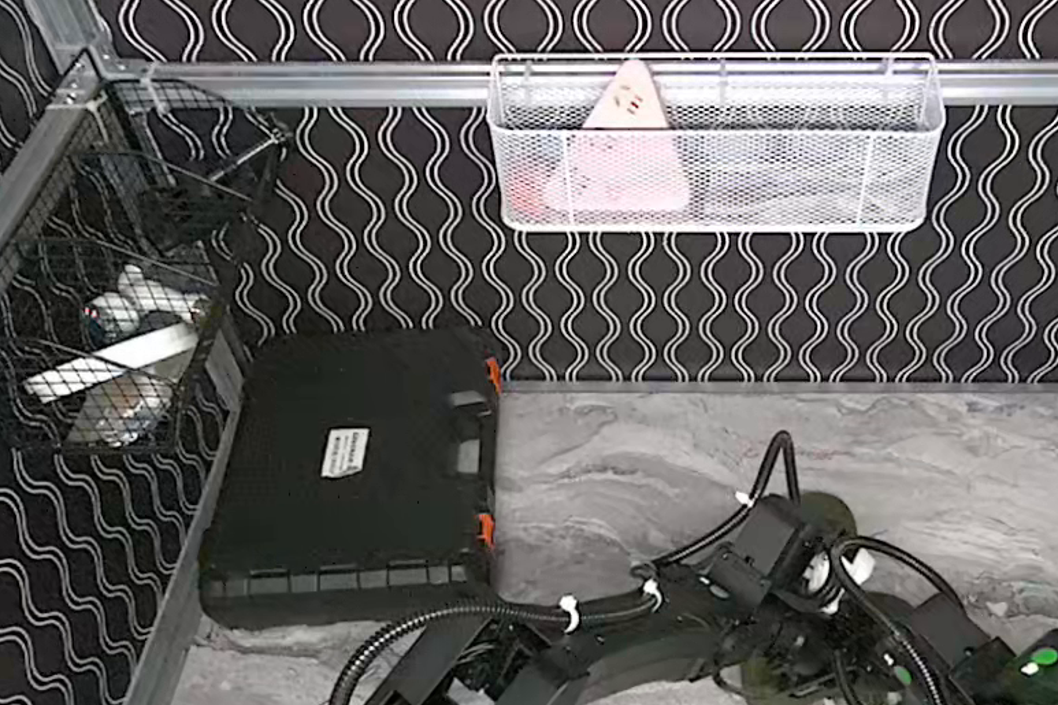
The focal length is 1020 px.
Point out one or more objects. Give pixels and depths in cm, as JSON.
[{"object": "white wire basket", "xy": [560, 170], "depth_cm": 89.4}, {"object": "black tool case", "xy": [362, 475], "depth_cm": 105.9}, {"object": "pink triangle card", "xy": [617, 162], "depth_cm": 88.4}]
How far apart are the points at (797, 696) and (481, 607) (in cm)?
38.3
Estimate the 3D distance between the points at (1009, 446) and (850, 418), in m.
0.185
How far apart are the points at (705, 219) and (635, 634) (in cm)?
44.9
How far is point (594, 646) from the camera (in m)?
0.603
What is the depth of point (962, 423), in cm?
120.2
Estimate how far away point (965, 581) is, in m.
1.068
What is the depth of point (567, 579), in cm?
105.9
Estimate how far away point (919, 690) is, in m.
0.698
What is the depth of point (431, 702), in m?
0.571
